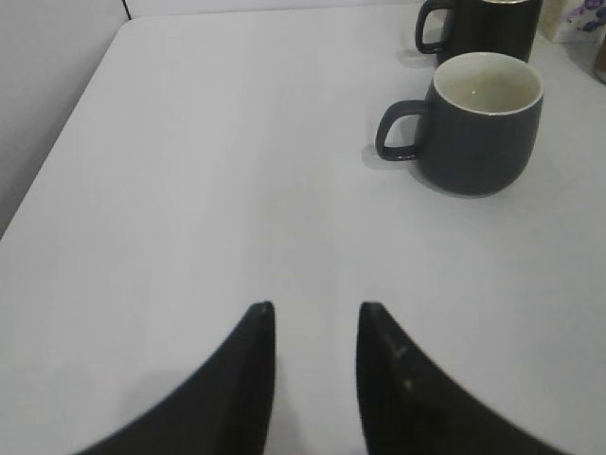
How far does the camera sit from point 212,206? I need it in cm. approximately 38.6 cm
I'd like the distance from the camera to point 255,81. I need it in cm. approximately 50.4 cm
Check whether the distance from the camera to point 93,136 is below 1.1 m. yes
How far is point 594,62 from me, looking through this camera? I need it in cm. approximately 48.8 cm
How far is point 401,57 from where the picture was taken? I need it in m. approximately 0.517 m
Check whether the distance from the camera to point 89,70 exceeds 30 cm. yes
